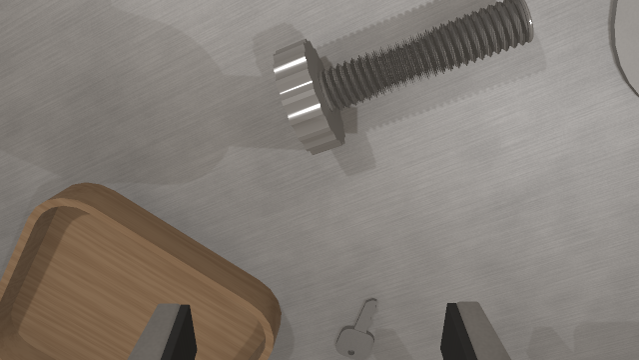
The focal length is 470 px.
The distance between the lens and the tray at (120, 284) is 11.1 inches.
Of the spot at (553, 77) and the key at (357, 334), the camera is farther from the key at (357, 334).
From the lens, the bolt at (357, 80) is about 7.7 inches away.
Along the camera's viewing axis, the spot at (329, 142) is 7.8 inches out.
